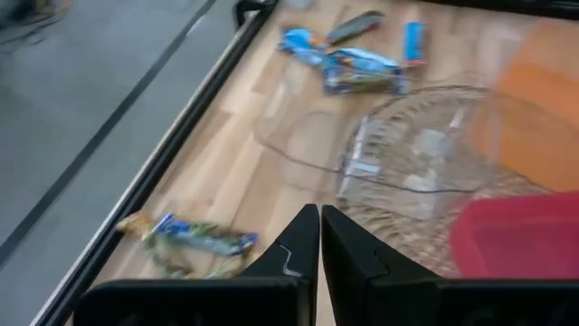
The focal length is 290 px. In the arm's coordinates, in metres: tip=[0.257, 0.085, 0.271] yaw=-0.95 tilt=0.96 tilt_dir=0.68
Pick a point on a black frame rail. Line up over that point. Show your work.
Black frame rail: pixel (57, 311)
Where the gripper would land: (321, 318)
Error right in the picture ≈ -0.312 m
Error up in the picture ≈ 0.008 m
Picture right, in the arm's axes = (cos(yaw), sin(yaw)) = (cos(-0.95), sin(-0.95)) = (0.582, -0.813)
Picture up, in the arm's axes = (-sin(yaw), cos(yaw)) = (0.813, 0.582)
Move = error right × picture right + error up × picture up = -0.312 × (0.582, -0.813) + 0.008 × (0.813, 0.582) = (-0.175, 0.258) m
Goal = tip + move = (0.257, 0.085) + (-0.175, 0.258) = (0.082, 0.343) m
Length of the move = √((-0.175)² + 0.258²) = 0.312 m
Already lined up (within 0.02 m)? 0.312 ≥ 0.02, so no
